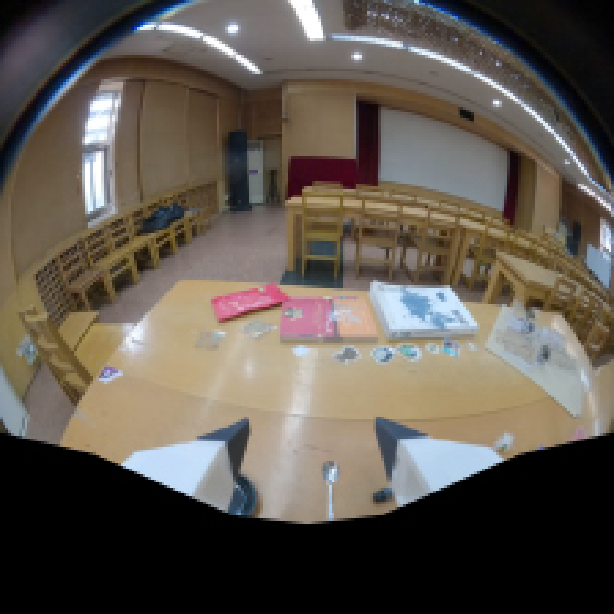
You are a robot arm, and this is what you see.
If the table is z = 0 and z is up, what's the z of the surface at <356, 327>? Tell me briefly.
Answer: Its height is 0.7 inches.
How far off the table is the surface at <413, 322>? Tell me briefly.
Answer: It's 1.2 inches up.
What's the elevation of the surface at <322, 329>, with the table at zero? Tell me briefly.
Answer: Its height is 0.7 inches.
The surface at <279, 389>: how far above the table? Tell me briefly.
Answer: Its height is 0.0 inches.
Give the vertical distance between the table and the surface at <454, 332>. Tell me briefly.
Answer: It's 0.7 inches up.
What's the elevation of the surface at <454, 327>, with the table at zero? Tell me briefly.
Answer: It's 1.2 inches up.
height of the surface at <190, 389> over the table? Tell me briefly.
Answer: Its height is 0.0 inches.
